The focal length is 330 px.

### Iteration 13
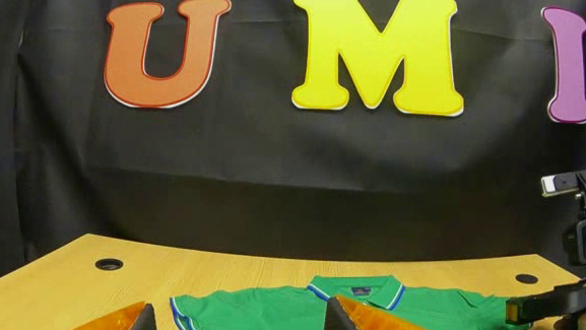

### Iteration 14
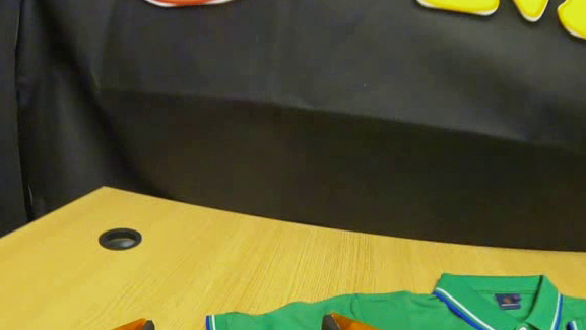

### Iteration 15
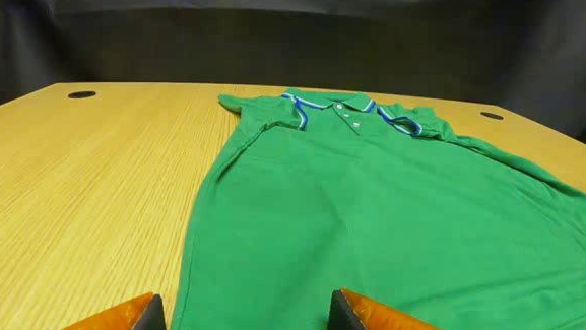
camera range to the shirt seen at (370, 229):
0.239 m
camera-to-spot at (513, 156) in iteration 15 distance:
0.375 m
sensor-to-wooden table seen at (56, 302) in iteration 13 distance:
0.361 m
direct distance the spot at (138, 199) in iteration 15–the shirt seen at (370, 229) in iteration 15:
0.186 m
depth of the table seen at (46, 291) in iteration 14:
0.239 m
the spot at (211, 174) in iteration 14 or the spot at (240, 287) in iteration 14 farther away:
the spot at (211, 174) in iteration 14
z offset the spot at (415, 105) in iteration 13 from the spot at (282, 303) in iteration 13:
0.120 m
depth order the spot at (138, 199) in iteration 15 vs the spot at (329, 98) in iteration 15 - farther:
the spot at (329, 98) in iteration 15
